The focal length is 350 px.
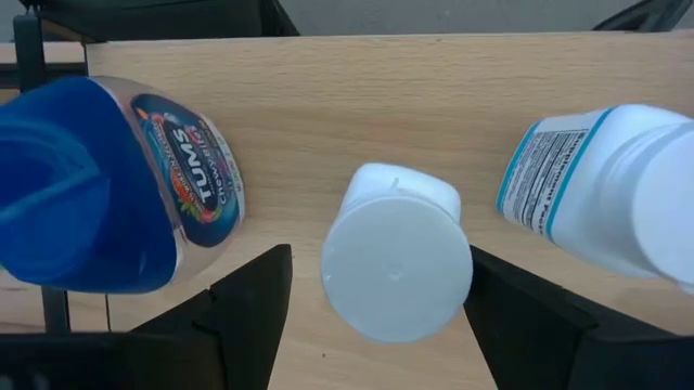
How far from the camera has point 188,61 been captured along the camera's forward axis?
0.575 ft

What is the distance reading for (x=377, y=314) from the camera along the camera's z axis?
0.089 meters

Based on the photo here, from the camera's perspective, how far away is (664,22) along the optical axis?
236 mm

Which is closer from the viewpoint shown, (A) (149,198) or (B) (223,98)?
(A) (149,198)

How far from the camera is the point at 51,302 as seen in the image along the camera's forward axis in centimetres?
15.9

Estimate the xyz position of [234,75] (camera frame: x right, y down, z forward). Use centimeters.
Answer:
(-5.4, -6.0, 17.4)

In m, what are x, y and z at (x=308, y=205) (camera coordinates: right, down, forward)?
(-0.018, 0.004, 0.177)

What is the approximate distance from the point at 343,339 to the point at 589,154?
138mm

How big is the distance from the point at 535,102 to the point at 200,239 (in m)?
0.156

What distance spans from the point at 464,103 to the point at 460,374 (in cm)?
13.6

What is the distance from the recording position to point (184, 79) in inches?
6.94

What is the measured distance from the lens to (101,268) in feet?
0.319

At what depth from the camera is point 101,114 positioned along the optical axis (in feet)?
0.314

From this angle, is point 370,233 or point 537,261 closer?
point 370,233

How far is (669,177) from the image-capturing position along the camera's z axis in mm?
81

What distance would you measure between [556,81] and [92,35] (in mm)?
223

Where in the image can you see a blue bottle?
(93, 200)
